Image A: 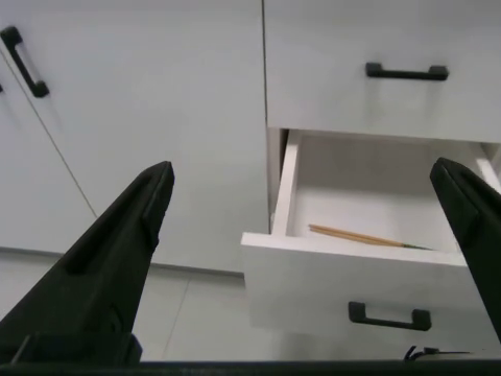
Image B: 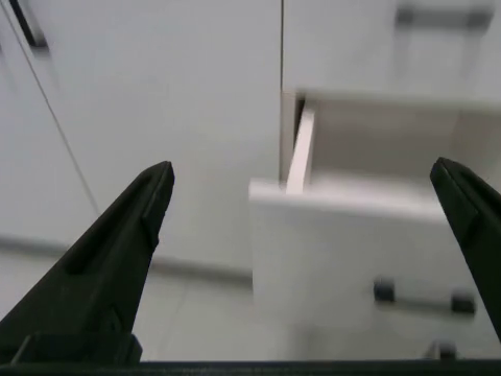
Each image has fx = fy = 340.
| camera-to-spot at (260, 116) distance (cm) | 51.9 |
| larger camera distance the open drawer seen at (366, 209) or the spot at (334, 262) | spot at (334, 262) |
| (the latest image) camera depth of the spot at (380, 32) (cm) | 41.0 |
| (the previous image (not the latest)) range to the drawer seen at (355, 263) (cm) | 37.3 |
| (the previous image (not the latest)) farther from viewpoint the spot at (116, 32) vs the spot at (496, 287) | spot at (116, 32) |
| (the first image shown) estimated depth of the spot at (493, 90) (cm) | 43.4 |
